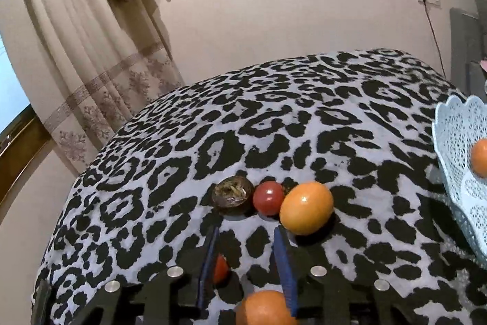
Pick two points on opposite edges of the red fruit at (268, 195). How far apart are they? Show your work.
Physical span ≈ 3.1 cm
Endpoints: (261, 215), (274, 180)
Span in the image = √((274 − 261)² + (215 − 180)²) = 37 px
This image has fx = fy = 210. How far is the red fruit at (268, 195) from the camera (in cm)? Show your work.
Distance from the camera = focal length × physical span ÷ span in the image = 210 × 3.1 ÷ 37 = 17.6 cm
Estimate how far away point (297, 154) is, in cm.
21.9
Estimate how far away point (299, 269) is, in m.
0.076
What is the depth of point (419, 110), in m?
0.197
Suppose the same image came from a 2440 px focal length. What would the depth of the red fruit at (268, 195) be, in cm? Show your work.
Distance from the camera = focal length × physical span ÷ span in the image = 2440 × 3.1 ÷ 37 = 204.4 cm
